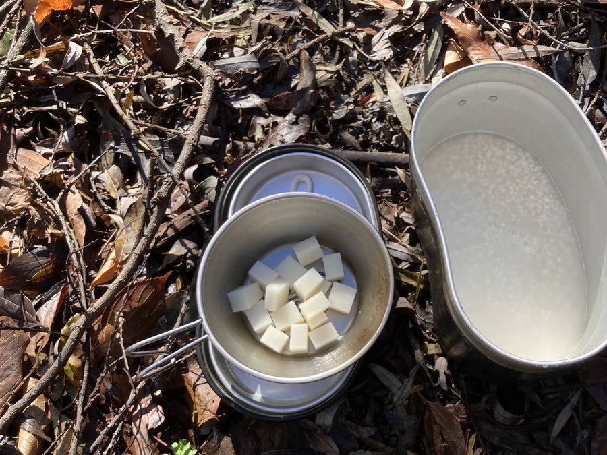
> Give your best guess for how wide the white cloudy water is.
8.8 cm
> Okay, the outer pot rim at column 443, row 251 versus the white cloudy water: which one's closer to the camera?
The outer pot rim
> Give an estimate of the overall length of the white cloudy water.
16.7 cm
> distance camera the wire handle of pot at column 167, row 354
31.3 cm
